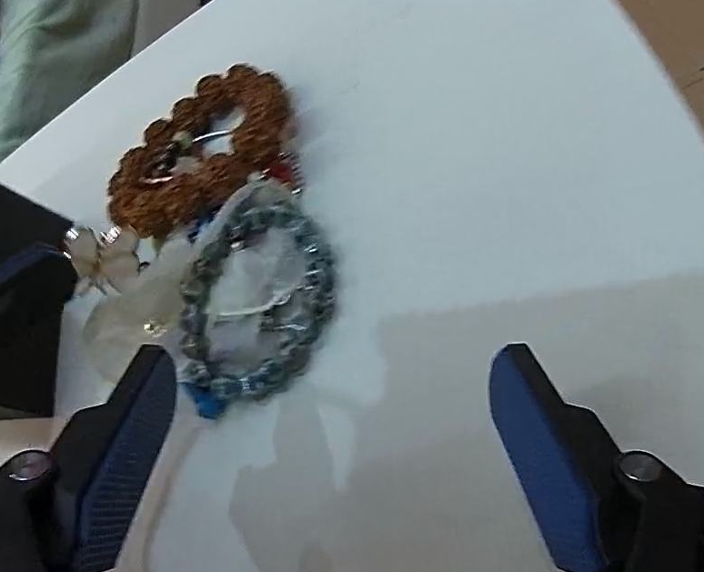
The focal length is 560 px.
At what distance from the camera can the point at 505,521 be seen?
0.14 metres

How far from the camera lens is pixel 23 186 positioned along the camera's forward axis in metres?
0.34

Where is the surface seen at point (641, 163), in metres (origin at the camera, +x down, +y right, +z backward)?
(-0.033, 0.085, -0.145)

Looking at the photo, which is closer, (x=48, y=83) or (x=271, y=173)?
(x=271, y=173)

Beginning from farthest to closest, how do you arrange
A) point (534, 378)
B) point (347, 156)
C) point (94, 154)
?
point (94, 154) > point (347, 156) > point (534, 378)

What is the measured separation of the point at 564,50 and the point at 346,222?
97 mm

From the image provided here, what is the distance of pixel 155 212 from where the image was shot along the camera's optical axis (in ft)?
0.67

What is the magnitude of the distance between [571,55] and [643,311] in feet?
0.29

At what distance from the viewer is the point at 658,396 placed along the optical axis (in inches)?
5.03

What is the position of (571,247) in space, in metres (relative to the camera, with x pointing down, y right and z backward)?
(-0.010, 0.063, -0.152)

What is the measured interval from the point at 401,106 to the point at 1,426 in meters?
0.28

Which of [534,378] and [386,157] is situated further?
[386,157]

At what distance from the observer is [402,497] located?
0.16 m

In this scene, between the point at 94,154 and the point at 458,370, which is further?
the point at 94,154

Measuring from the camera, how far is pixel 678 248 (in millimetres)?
134

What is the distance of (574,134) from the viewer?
0.16 meters

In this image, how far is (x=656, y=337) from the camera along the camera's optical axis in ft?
0.43

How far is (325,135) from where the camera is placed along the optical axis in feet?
0.70

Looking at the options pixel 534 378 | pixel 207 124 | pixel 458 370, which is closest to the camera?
pixel 534 378

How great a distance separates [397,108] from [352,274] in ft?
0.21

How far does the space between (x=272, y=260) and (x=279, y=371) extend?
0.04m

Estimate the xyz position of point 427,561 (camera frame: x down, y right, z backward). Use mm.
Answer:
(80, 22, -147)

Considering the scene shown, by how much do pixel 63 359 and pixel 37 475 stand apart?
21.5 cm
